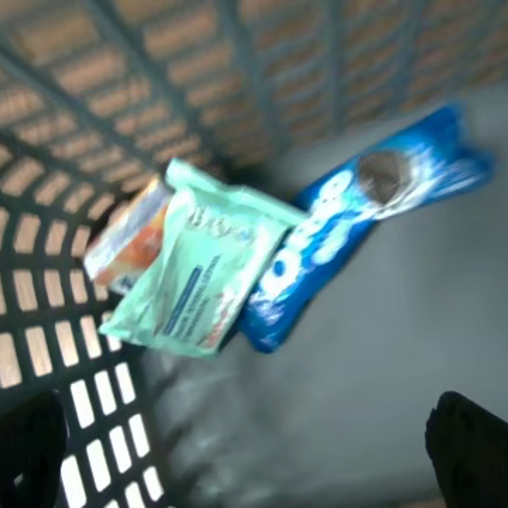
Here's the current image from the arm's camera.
Should the operator aim the camera further left or right to push the blue Oreo biscuit pack out of the frame sooner?
A) left B) right
A
After a horizontal flip of the picture, which one should I tell a viewer is the leftmost, the green packet at (227, 225) or the blue Oreo biscuit pack?
A) the green packet B) the blue Oreo biscuit pack
B
